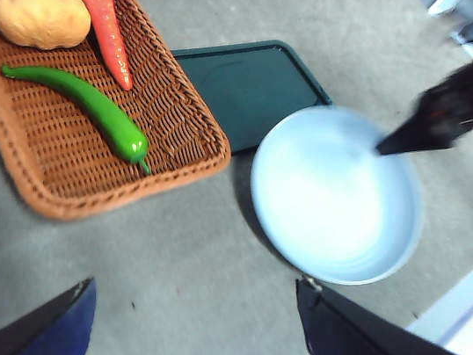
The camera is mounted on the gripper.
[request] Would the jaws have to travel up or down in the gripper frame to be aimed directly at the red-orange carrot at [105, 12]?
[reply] up
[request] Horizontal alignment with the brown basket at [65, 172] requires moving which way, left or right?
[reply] left
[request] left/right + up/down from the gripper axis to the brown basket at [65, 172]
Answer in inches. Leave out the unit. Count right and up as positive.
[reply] [-4.8, -1.0]
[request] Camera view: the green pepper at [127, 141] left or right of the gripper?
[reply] left
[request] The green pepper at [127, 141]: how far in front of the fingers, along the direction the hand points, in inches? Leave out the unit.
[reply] 9.9
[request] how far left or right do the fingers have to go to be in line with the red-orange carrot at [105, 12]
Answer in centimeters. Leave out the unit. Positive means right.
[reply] -9.7
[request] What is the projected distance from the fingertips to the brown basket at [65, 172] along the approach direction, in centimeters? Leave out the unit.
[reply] 23.8
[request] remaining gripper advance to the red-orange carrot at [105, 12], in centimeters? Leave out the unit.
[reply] 35.0
